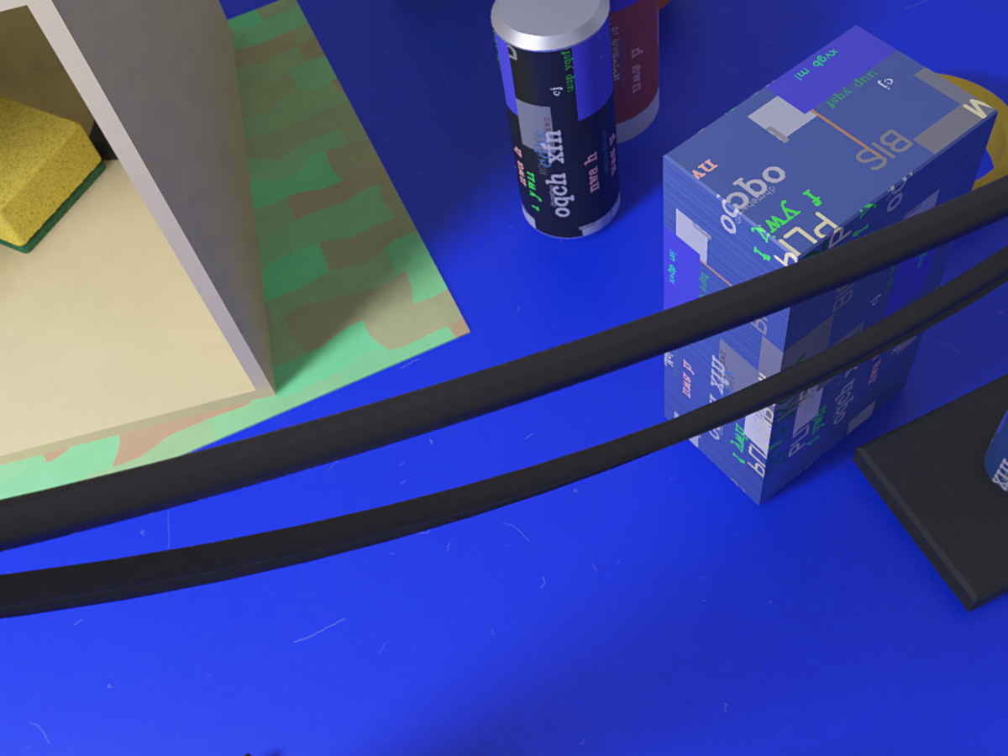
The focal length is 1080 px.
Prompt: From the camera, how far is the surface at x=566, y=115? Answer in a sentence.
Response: The depth is 0.501 m.

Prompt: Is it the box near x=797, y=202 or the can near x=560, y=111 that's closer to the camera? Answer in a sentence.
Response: The box is closer to the camera.

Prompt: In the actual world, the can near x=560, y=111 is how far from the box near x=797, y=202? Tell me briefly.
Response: 0.177 m or so.

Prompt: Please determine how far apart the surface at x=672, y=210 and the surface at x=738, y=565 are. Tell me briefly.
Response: About 0.168 m apart.

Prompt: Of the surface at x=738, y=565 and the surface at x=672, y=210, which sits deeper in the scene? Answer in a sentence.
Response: The surface at x=738, y=565 is deeper.

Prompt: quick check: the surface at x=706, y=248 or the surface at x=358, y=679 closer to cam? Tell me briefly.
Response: The surface at x=706, y=248, I think.

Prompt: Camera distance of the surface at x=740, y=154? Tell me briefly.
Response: Maybe 0.363 m.

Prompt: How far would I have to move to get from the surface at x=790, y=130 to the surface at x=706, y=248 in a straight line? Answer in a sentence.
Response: I'd say 0.048 m.

